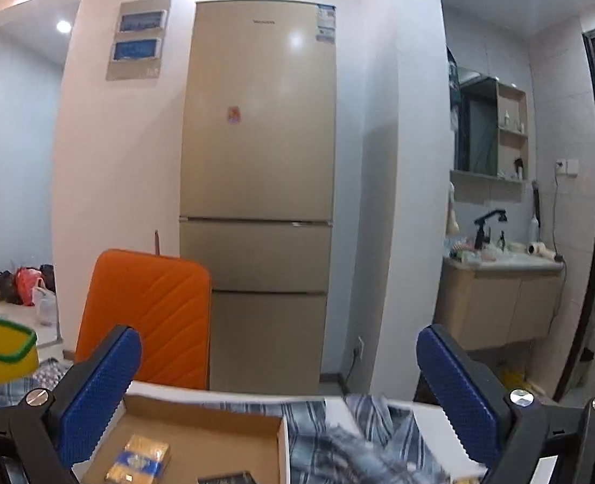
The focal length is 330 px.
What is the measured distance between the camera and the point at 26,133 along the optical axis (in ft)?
7.40

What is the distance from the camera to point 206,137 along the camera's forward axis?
1020 millimetres

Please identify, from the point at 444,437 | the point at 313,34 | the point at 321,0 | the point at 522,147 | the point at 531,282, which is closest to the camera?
the point at 444,437

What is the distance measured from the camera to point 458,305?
1295 mm

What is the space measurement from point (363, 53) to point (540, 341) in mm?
1958

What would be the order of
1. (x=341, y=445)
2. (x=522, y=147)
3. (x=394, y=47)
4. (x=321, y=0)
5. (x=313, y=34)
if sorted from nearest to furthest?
(x=341, y=445) → (x=313, y=34) → (x=394, y=47) → (x=321, y=0) → (x=522, y=147)

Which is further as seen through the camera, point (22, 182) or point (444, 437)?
point (22, 182)

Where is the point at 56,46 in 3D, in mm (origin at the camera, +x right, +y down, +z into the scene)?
(-2232, -1817, 2056)

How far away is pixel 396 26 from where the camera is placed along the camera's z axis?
108.7 cm

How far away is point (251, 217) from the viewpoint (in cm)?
107.4

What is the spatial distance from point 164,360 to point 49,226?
3121mm

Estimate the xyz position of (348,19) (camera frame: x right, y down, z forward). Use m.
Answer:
(0.288, -1.186, 1.468)

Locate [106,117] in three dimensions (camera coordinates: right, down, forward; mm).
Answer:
(-986, -643, 1419)

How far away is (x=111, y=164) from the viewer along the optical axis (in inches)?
57.60

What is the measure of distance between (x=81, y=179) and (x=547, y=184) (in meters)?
2.68

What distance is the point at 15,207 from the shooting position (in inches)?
89.25

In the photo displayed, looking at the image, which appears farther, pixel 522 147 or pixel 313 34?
pixel 522 147

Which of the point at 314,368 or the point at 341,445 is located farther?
the point at 314,368

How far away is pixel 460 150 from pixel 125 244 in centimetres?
182.7

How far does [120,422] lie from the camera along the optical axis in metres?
0.36

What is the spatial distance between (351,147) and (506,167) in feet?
3.22

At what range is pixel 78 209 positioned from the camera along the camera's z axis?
147.7cm

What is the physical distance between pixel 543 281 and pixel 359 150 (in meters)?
1.17
